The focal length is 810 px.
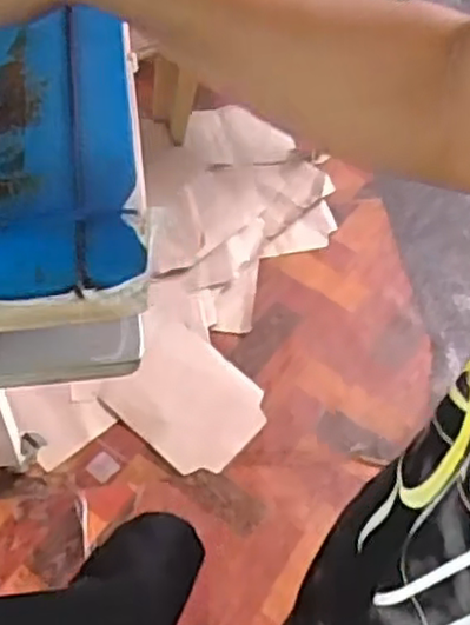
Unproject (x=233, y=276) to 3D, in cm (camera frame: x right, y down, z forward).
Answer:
(-0.2, -7.4, 160.6)

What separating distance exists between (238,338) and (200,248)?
191 mm

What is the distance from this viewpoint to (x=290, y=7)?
412 millimetres

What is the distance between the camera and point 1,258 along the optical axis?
444 mm

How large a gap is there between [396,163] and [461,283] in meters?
1.296

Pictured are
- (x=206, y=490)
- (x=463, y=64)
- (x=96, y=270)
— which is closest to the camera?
(x=463, y=64)

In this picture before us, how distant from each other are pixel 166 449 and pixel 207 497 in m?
0.106

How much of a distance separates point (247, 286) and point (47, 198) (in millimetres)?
1156

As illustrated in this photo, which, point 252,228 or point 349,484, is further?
point 252,228

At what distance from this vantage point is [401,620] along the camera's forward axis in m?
0.328

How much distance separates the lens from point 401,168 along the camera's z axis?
1.450 feet

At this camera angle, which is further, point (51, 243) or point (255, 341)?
point (255, 341)

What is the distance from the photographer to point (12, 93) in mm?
511

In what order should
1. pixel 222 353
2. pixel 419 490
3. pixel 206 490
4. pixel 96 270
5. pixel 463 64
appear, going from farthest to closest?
1. pixel 222 353
2. pixel 206 490
3. pixel 96 270
4. pixel 463 64
5. pixel 419 490

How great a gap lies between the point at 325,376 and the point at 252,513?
0.984ft

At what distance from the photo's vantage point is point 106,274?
1.472 feet

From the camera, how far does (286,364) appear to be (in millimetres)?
1533

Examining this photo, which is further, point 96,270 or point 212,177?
point 212,177

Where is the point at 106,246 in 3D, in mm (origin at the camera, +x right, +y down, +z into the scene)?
(-71, -37, 452)

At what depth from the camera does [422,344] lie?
5.221 feet

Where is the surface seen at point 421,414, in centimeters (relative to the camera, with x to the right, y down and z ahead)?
(35.3, 19.1, 155.4)

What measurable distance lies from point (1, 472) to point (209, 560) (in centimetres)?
36.0

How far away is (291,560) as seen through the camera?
133.6 centimetres
